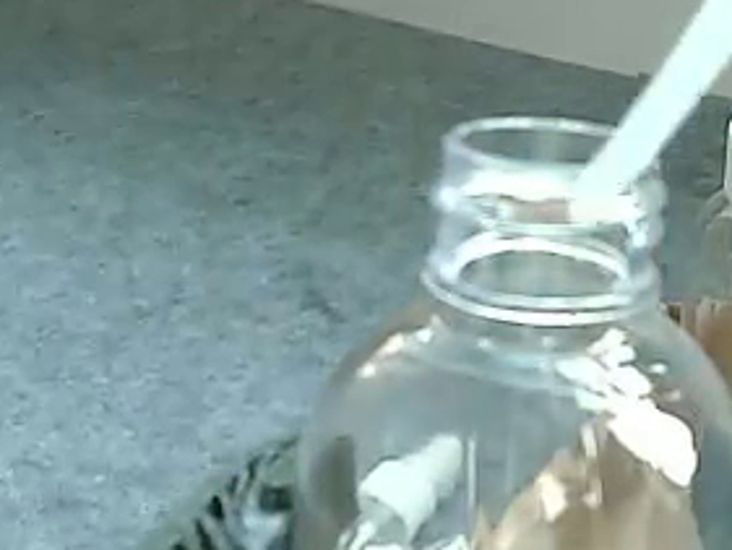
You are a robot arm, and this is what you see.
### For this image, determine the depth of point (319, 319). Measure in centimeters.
40.5 cm

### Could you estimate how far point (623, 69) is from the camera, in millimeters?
517 mm

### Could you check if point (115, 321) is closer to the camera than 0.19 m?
No

